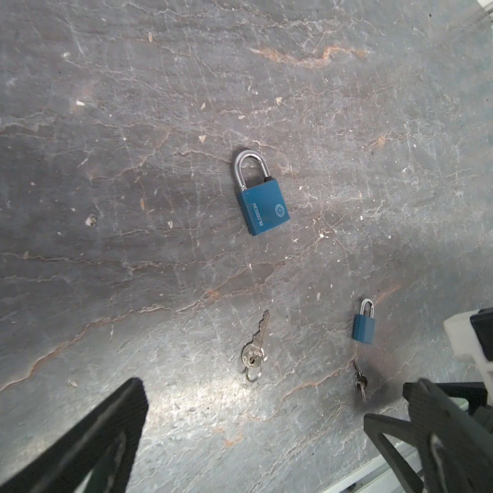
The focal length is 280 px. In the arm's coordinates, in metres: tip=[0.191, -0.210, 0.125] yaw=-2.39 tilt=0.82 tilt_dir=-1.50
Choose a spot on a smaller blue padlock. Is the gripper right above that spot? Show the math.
Smaller blue padlock: pixel (363, 321)
Spot straight below the gripper: (178, 337)
Error right in the picture ≈ 0.181 m
Error up in the picture ≈ -0.002 m
Picture right, in the arm's axes = (cos(yaw), sin(yaw)) = (cos(-2.39), sin(-2.39)) = (-0.731, -0.683)
Picture up, in the arm's axes = (-sin(yaw), cos(yaw)) = (0.683, -0.731)
Move = error right × picture right + error up × picture up = 0.181 × (-0.731, -0.683) + (-0.002) × (0.683, -0.731) = (-0.134, -0.122) m
Goal = tip + move = (0.191, -0.210) + (-0.134, -0.122) = (0.057, -0.332) m
Distance to move = √((-0.134)² + (-0.122)²) = 0.181 m
Lined up (within 0.02 m)? 0.181 ≥ 0.02, so no
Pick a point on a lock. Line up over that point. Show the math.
Lock: pixel (261, 202)
Spot straight below the gripper: (178, 337)
Error right in the picture ≈ 0.057 m
Error up in the picture ≈ 0.095 m
Picture right, in the arm's axes = (cos(yaw), sin(yaw)) = (cos(-2.39), sin(-2.39)) = (-0.731, -0.683)
Picture up, in the arm's axes = (-sin(yaw), cos(yaw)) = (0.683, -0.731)
Move = error right × picture right + error up × picture up = 0.057 × (-0.731, -0.683) + 0.095 × (0.683, -0.731) = (0.023, -0.108) m
Goal = tip + move = (0.191, -0.210) + (0.023, -0.108) = (0.214, -0.318) m
Distance to move = √(0.023² + (-0.108)²) = 0.110 m
Already lined up (within 0.02 m)? 0.110 ≥ 0.02, so no
